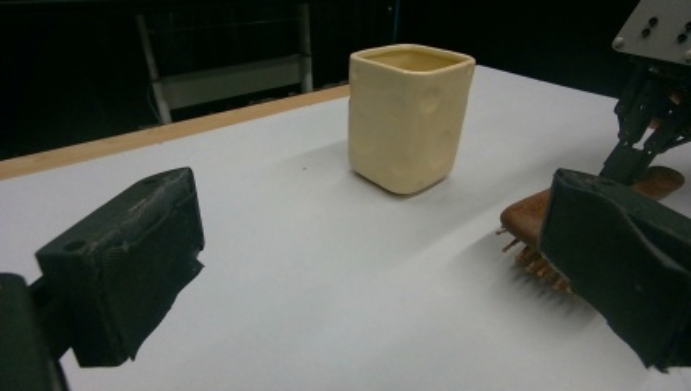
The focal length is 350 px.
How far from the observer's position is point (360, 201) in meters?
0.303

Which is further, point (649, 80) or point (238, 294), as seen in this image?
point (649, 80)

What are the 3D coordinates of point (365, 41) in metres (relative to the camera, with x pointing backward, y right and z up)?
(-2.306, 0.144, 1.005)

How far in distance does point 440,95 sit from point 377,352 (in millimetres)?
184

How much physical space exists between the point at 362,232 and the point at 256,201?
0.095 meters

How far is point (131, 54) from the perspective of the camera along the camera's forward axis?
147.3 cm

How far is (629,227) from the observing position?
0.064 meters

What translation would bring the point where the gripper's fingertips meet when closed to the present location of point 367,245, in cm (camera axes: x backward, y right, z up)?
(-14.4, 0.6, -3.0)

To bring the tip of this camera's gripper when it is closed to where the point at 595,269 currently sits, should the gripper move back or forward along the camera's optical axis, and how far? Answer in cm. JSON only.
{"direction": "back", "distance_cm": 4.1}

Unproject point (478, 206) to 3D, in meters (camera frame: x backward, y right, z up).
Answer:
(-0.301, 0.115, -0.010)

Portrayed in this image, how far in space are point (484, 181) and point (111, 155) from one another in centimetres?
37.7

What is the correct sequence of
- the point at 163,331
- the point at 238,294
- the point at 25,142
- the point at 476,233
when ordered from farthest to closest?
the point at 25,142 → the point at 476,233 → the point at 238,294 → the point at 163,331

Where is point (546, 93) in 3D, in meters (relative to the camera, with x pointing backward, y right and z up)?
(-0.546, 0.316, 0.158)

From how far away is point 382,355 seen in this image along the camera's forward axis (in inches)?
7.27

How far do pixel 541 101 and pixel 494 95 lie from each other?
0.067 m

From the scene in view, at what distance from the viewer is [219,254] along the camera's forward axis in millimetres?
242

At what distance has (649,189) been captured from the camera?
27.8cm

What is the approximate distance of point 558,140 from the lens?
410mm

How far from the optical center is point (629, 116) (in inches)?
11.46

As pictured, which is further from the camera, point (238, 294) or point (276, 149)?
point (276, 149)

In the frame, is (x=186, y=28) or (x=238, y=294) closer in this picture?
(x=238, y=294)

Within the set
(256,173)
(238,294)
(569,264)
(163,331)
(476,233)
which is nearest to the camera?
(569,264)

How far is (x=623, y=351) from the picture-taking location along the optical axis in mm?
192

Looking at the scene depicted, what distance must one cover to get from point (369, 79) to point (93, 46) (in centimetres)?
162.5

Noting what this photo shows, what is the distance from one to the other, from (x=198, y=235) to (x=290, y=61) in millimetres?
1843

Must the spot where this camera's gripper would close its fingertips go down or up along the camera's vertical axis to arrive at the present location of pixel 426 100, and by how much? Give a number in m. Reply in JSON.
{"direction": "up", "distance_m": 0.075}

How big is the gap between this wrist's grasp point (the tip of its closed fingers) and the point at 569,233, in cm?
5.3
